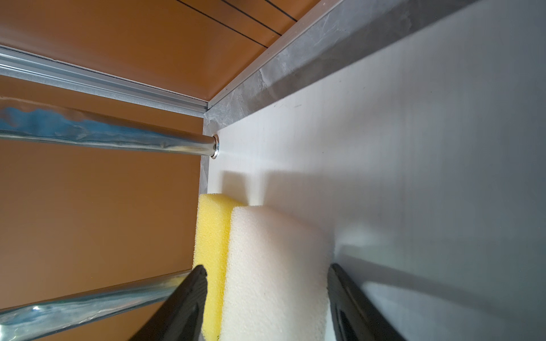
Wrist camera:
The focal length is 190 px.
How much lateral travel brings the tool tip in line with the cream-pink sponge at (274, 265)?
Right: 0.5 centimetres
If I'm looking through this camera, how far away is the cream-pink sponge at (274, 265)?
Around 9.6 centimetres
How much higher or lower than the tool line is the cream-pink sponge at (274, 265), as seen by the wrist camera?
Up: 0.2 centimetres
